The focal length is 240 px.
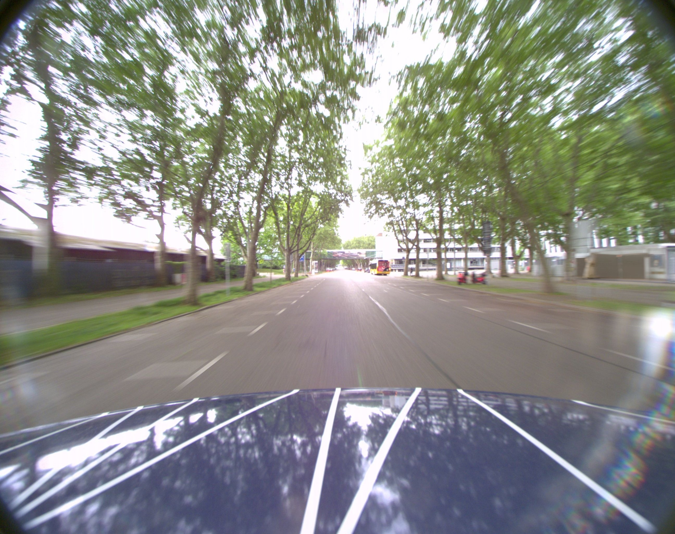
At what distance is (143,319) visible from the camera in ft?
30.3

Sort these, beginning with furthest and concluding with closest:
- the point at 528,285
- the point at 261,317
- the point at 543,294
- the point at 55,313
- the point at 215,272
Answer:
1. the point at 215,272
2. the point at 528,285
3. the point at 543,294
4. the point at 55,313
5. the point at 261,317

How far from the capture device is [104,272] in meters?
15.5

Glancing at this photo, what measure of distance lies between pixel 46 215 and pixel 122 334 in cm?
979

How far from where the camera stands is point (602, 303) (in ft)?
34.5

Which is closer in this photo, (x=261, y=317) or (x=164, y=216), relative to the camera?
(x=261, y=317)

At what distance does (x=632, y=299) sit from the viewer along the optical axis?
438 inches

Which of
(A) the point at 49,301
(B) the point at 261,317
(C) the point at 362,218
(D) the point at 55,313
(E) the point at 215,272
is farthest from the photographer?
(C) the point at 362,218

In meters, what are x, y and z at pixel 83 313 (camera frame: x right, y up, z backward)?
(-10.31, -1.77, -9.57)

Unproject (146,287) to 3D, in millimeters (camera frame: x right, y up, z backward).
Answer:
(-15392, -1401, -18936)

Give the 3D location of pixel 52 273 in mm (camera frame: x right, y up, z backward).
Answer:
(-14073, -171, -11634)

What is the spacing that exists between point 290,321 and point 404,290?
11438mm

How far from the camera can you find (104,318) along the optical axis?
878cm

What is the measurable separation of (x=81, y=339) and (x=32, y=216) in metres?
10.5

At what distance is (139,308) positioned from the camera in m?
10.7

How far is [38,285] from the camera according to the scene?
11492mm

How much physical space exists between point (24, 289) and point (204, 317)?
33.3ft

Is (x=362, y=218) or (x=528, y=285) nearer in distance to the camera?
(x=528, y=285)

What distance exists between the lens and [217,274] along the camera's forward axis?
29.2 m

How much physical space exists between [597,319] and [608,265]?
24600mm

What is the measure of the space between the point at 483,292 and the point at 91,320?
20132 mm

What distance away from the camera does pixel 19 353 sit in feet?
17.8
